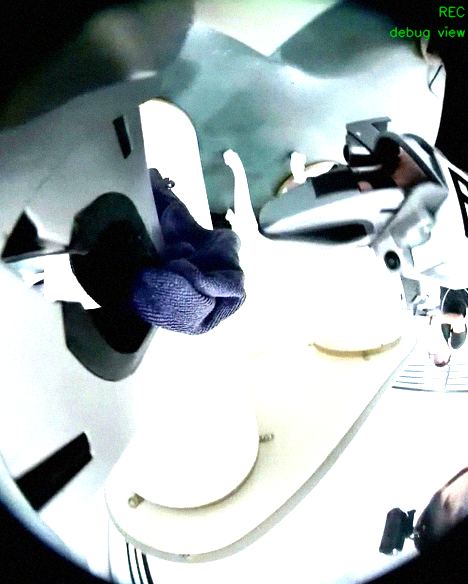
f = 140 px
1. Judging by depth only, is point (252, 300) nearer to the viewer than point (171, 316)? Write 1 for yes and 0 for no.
0
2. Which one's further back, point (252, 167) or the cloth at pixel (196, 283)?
point (252, 167)
